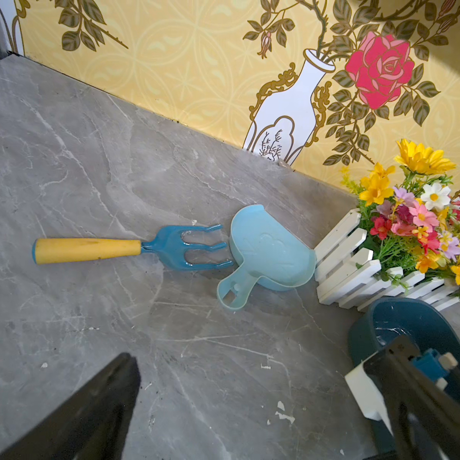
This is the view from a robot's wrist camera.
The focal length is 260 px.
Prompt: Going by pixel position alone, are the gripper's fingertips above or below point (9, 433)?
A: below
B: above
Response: B

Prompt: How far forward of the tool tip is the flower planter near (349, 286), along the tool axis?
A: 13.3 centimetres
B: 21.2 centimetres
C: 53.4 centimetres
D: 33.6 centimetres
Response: B

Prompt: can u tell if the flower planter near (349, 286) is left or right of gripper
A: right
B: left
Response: A

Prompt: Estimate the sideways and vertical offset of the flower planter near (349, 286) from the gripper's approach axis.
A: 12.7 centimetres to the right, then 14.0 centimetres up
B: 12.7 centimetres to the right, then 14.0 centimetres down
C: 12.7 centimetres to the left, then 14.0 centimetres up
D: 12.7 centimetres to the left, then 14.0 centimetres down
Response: B

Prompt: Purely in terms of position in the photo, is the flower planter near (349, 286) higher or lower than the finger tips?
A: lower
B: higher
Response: B

